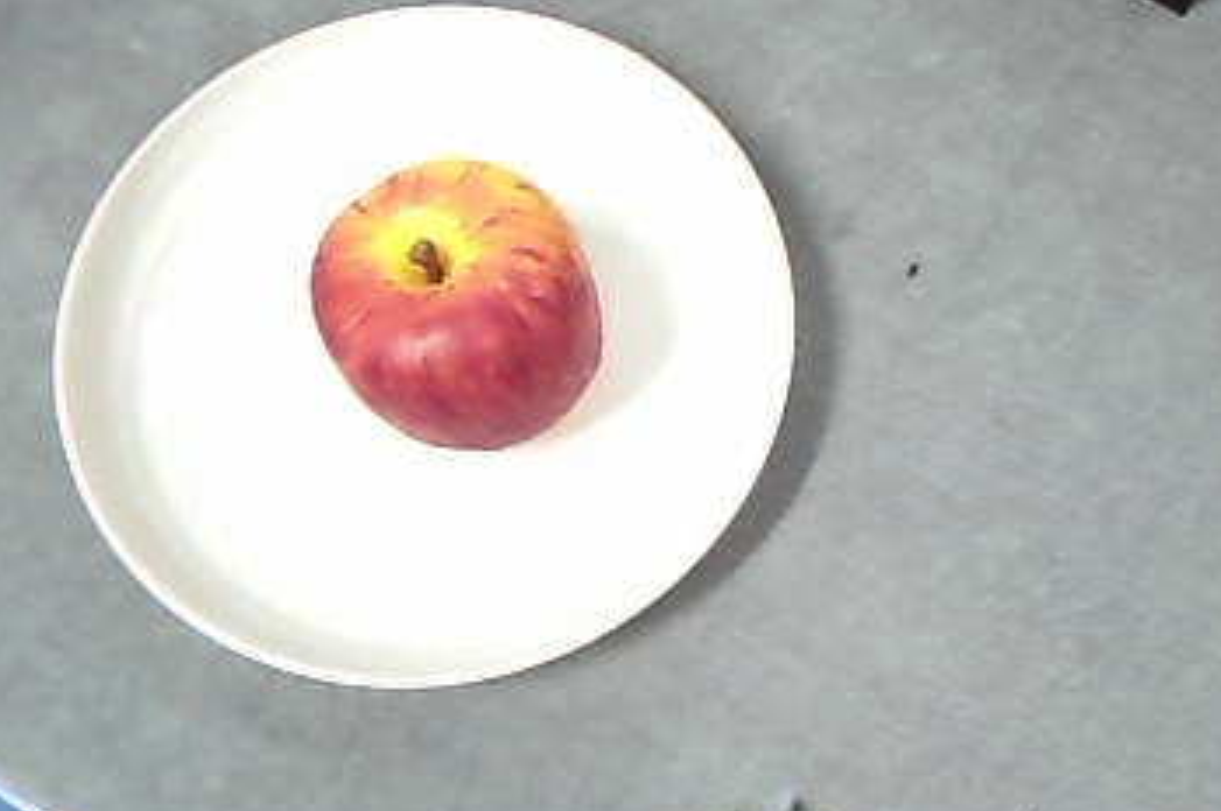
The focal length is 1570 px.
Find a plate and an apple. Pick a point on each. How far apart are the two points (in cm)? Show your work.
Plate: pixel (337, 550), depth ≈ 43.5 cm
Apple: pixel (456, 305), depth ≈ 38.7 cm
Offset in the image plane ≈ 7.4 cm
Depth offset = 43.5 - 38.7 = 4.8 cm
Distance = sqrt(offset in the image plane^2 + depth offset^2) = sqrt(7.4^2 + 4.8^2) = 8.8 cm
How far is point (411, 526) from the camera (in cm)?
43.9
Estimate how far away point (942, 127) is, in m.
0.475
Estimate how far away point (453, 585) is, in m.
0.432
